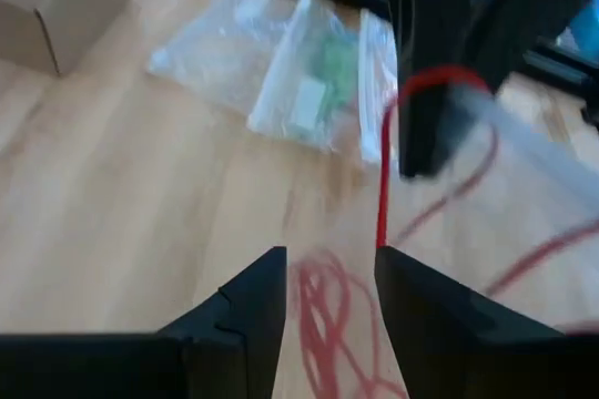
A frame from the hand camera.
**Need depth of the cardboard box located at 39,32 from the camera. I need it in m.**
about 0.216 metres

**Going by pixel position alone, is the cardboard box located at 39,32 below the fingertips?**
no

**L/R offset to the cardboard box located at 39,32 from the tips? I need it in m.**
left: 0.170 metres

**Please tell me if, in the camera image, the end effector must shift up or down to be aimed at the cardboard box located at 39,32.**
up

